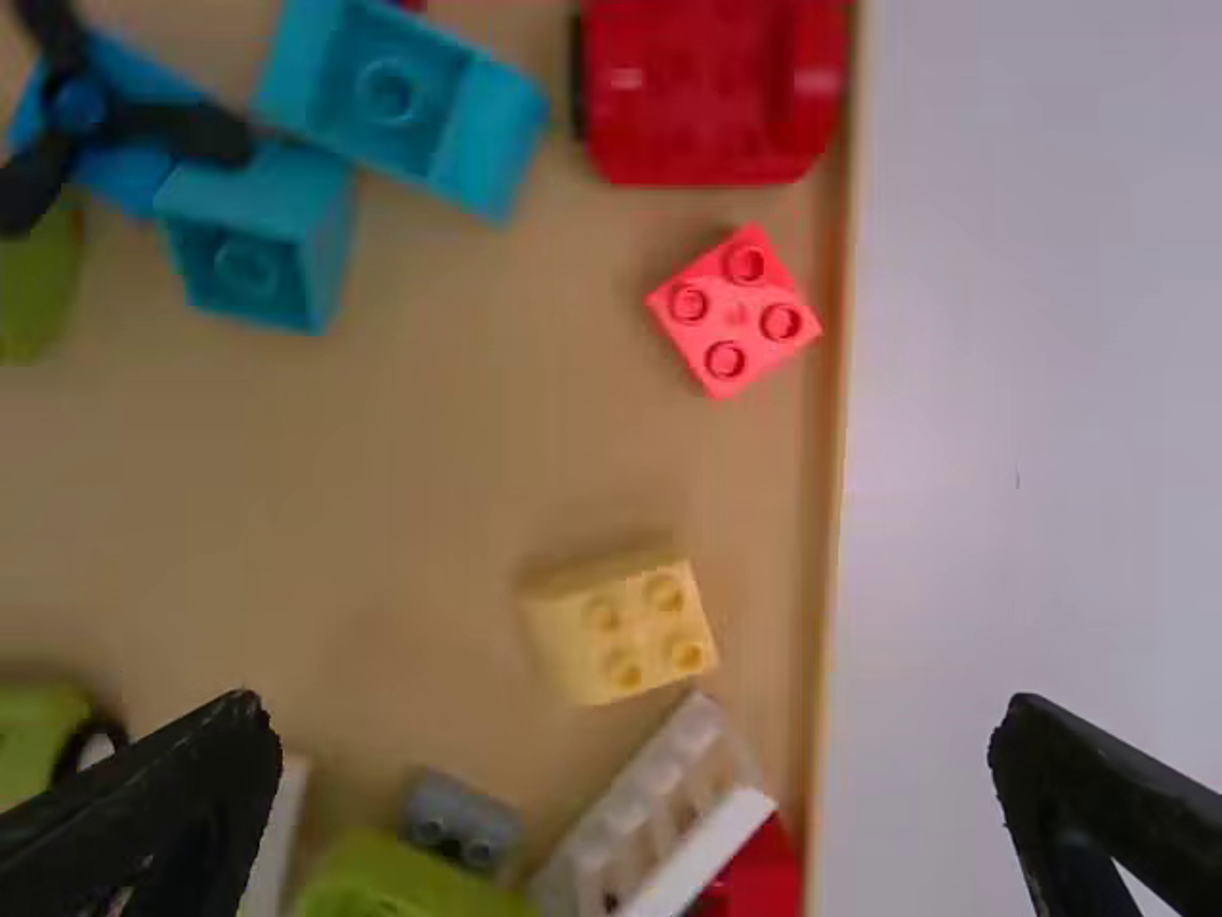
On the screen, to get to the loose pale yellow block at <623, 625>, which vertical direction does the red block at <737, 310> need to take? Down.
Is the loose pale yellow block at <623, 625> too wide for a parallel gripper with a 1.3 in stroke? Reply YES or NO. YES.
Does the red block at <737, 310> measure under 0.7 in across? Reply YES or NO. NO.
